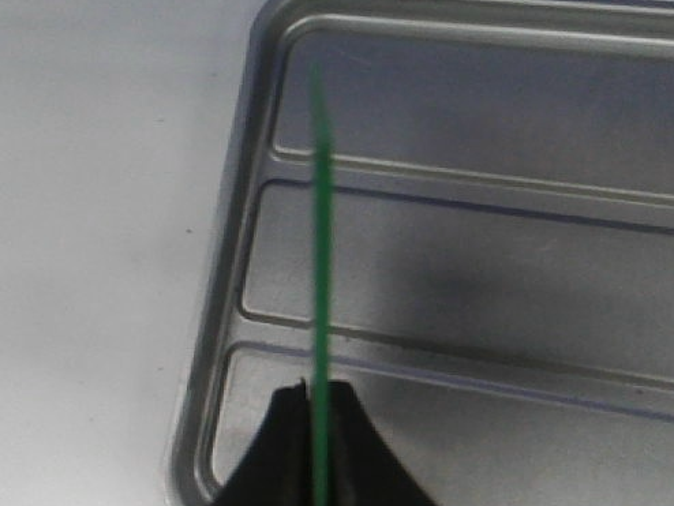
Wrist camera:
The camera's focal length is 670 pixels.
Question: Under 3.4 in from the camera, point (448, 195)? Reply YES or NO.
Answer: NO

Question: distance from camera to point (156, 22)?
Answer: 199 mm

